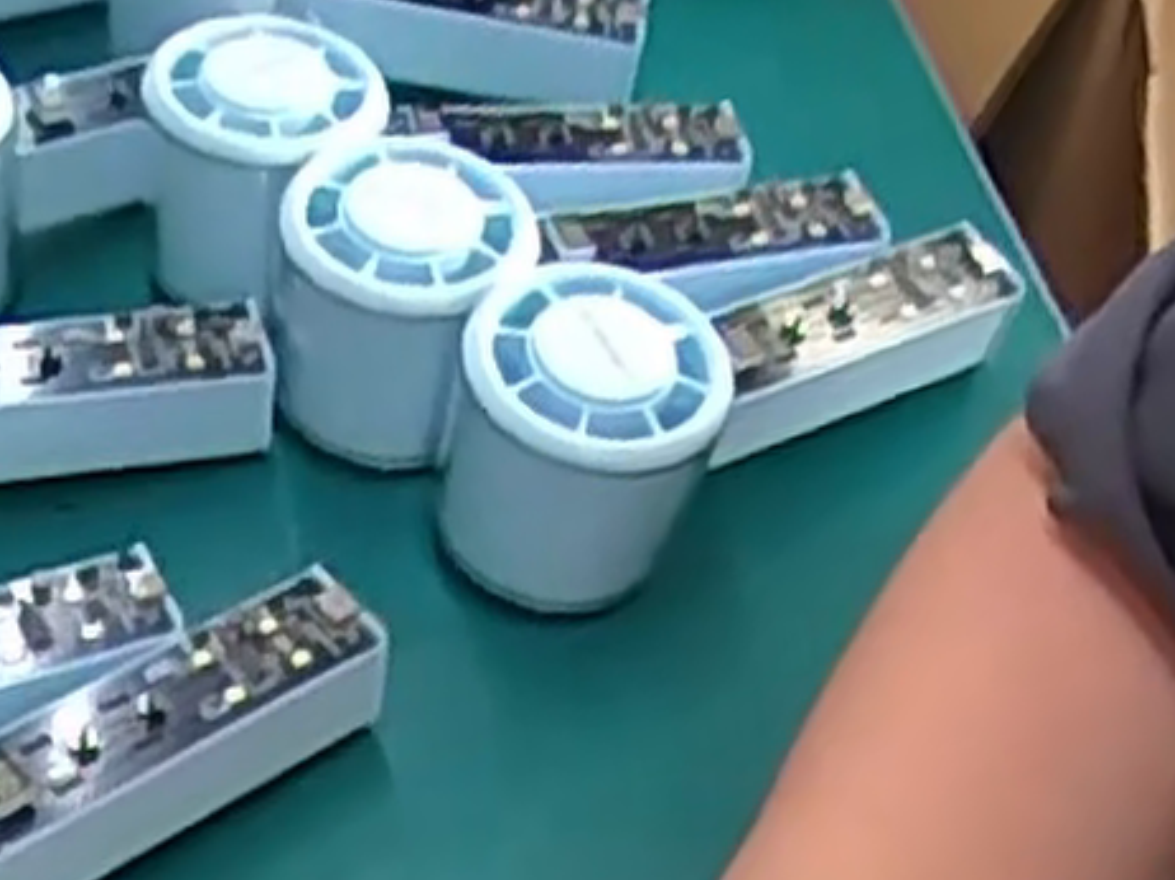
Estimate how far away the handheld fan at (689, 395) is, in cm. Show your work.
Endpoints: (453, 568), (972, 226)
Real size ≈ 14.6 cm
Size in pixels = √((972 - 453)² + (568 - 226)²) = 622 px
Focal length ≈ 2000 px
Depth = focal length · real size / size in pixels = 2000 · 14.6 / 622 = 46.9 cm
